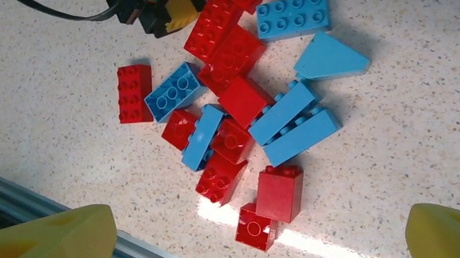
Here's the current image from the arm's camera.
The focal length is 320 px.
Trimming the image from the top edge downward, which of the light blue lego near (300, 98) or the small light blue plastic brick near (291, 16) stays visible longer? the light blue lego
If a level laser beam moves upward across the image from its bottom, which of the light blue lego near (300, 98) or the small light blue plastic brick near (291, 16) does it cross first? the light blue lego
Would lifting the light blue lego near (300, 98) straight up in the picture leave it on the left side of the image? no
